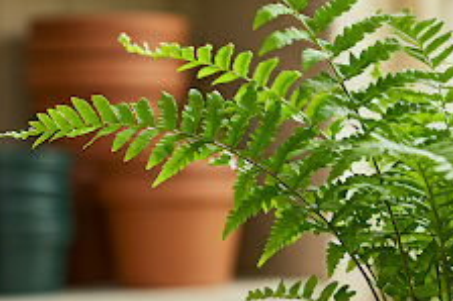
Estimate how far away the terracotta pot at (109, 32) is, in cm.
234.4
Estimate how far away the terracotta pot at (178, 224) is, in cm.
240.0
